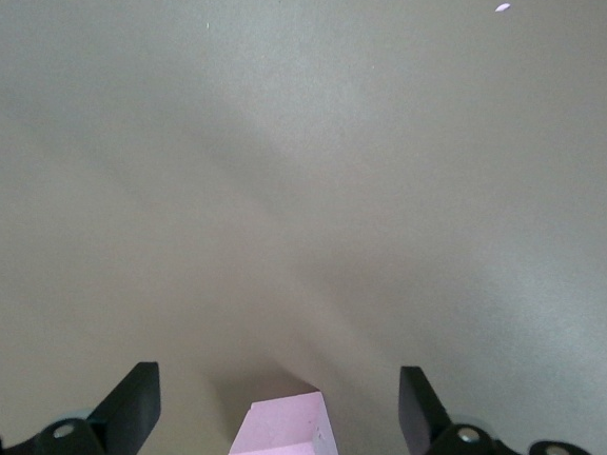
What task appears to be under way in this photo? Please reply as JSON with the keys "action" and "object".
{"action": "positioning the gripper around an object, apparently to grasp it", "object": "pink block"}
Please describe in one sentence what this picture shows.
A pink block rests on a plain greyish-beige surface between two black gripper fingers at the bottom of the view, with a small pale spot near the top right.
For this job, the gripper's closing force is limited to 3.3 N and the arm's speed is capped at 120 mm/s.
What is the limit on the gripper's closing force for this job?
It is 3.3 N.
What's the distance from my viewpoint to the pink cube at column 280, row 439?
~27.9 centimeters
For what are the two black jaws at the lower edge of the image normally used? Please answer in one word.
Gripping
